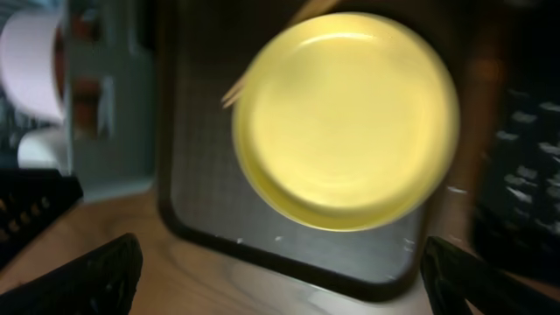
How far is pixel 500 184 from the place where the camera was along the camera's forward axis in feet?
0.722

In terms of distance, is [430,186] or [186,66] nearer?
[430,186]

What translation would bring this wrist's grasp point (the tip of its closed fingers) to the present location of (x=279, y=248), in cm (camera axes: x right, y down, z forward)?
(0.3, 6.3, 20.5)

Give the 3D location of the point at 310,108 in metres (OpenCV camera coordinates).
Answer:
(0.031, -0.045, 0.265)

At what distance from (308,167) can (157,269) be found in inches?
10.00

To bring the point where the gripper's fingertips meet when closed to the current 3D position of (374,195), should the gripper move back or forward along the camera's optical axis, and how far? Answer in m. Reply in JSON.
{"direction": "forward", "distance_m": 0.156}

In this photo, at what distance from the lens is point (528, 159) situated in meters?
0.212

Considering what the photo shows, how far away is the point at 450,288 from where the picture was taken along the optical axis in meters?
0.080

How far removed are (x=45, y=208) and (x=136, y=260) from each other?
8.7 centimetres

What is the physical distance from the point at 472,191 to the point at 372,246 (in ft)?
0.312

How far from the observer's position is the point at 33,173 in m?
0.136

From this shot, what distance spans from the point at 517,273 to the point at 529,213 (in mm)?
47

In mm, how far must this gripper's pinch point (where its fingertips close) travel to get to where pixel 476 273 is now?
56

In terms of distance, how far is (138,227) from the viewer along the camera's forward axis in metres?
0.378

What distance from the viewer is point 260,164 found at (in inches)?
11.26

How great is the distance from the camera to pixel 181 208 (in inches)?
13.56

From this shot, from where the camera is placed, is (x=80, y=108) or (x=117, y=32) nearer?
(x=80, y=108)

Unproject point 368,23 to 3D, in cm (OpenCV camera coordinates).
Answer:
(7.5, -10.9, 23.0)

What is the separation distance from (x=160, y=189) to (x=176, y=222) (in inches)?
1.77

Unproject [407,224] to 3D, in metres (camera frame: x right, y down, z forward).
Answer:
(0.114, 0.060, 0.248)

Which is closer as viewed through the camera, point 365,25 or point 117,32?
point 365,25

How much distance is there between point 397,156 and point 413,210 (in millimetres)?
49

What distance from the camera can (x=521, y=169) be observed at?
0.214 meters

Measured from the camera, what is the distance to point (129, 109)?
0.312 metres

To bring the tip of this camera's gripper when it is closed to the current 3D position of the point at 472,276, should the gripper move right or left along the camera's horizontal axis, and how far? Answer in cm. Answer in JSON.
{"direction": "right", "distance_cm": 4.9}

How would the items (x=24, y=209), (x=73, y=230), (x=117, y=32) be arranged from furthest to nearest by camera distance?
(x=73, y=230) → (x=117, y=32) → (x=24, y=209)

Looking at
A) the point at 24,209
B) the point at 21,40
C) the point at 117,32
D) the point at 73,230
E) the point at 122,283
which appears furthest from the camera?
the point at 73,230
